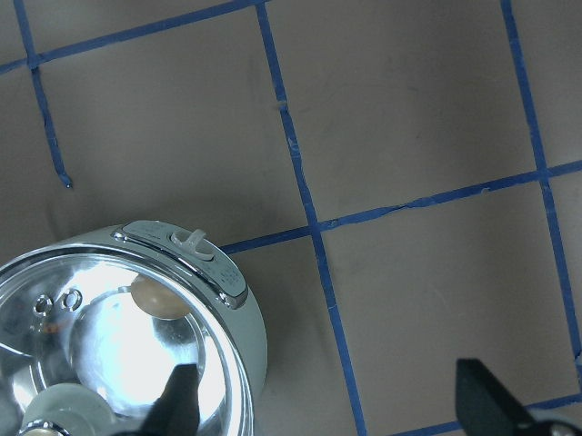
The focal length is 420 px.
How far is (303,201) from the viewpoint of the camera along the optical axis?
428 millimetres

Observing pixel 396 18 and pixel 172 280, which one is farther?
pixel 396 18

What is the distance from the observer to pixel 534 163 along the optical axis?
1.371 ft

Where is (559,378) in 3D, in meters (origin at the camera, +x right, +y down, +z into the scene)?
(0.272, 0.169, 0.431)

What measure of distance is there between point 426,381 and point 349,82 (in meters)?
0.318

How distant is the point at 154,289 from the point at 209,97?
0.645 feet

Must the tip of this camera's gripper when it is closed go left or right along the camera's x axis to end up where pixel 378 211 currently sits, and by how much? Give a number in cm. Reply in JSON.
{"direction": "right", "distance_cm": 7.3}

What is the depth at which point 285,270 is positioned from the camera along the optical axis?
43.3 centimetres

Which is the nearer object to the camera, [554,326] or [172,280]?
[172,280]

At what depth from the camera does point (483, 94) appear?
0.415 metres

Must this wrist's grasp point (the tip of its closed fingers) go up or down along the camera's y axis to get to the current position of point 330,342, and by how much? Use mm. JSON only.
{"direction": "down", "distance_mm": 73}

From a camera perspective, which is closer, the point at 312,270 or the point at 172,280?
the point at 172,280

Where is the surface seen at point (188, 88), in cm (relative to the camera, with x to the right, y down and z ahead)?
(-10.9, -12.8, 42.5)

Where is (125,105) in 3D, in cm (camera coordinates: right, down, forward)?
(-17.5, -11.2, 42.9)

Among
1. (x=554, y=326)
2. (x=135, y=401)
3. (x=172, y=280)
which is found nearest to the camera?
(x=172, y=280)

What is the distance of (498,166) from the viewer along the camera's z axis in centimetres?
41.9

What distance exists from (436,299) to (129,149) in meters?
0.350

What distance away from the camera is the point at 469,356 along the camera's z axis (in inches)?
17.03

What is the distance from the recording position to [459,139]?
419 mm

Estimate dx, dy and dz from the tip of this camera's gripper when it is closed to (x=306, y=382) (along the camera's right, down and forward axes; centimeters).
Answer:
(0.0, 11.6, 28.1)

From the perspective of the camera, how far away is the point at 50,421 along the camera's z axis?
263mm

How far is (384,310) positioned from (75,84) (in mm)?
392

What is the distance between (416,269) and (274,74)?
245 mm

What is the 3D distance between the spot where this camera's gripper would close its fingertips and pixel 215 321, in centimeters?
17.0

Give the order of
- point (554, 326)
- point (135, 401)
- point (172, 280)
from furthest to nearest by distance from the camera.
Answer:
1. point (554, 326)
2. point (135, 401)
3. point (172, 280)

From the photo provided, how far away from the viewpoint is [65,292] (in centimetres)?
38.6

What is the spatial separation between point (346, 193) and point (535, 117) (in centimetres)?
20.0
